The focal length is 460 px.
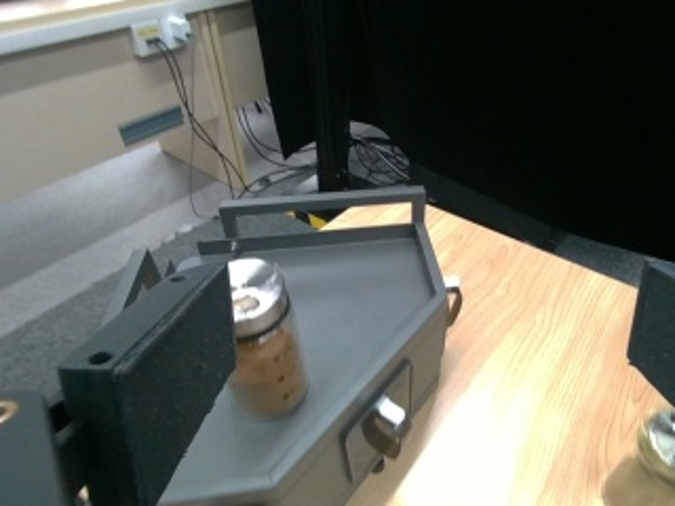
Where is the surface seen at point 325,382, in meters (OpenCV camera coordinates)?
(-0.009, 0.112, 0.398)

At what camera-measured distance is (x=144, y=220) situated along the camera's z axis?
2160mm

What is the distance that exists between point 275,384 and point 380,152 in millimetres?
2003

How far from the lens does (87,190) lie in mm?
2350

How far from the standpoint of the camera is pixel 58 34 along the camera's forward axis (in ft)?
4.040

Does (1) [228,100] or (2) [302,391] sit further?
(1) [228,100]

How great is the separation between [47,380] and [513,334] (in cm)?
147.1

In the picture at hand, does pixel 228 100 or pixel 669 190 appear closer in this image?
pixel 669 190

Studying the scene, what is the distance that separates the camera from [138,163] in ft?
8.334

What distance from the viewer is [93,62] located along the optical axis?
134.9cm

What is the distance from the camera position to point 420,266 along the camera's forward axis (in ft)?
1.629

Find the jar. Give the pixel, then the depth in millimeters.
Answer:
(264, 348), 342 millimeters

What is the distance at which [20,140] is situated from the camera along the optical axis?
4.327 ft

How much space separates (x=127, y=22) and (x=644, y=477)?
152.0 cm

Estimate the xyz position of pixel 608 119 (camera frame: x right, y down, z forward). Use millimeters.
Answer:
(533, -264, 851)

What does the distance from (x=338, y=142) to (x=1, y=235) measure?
1.544 metres

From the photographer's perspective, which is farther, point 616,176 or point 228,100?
point 228,100

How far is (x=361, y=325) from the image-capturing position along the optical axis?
439mm
